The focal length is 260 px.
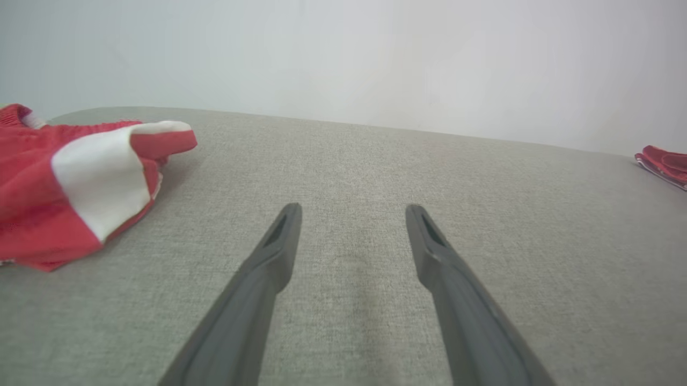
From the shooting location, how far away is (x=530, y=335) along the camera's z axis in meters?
0.140

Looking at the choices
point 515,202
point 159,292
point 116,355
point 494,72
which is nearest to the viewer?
point 116,355

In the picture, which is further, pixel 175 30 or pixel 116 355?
pixel 175 30

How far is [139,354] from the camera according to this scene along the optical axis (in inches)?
4.43

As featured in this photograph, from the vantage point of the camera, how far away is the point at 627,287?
0.174 metres

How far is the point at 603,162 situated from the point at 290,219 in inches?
19.27

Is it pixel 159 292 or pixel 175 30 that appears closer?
pixel 159 292

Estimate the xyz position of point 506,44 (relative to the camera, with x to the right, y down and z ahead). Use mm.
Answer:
(307, -304, 479)

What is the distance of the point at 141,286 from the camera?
0.135 m

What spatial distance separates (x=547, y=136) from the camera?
60.4 cm

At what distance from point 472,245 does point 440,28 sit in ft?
1.468

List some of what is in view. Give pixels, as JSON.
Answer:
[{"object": "garment", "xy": [663, 161]}]

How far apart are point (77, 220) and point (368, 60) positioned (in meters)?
0.482

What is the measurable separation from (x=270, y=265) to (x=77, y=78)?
652 millimetres

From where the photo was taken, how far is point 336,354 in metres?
0.122

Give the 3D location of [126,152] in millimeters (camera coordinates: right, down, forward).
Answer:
(-109, -26, 126)

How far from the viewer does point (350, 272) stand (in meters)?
0.155

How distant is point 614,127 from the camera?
1.973ft
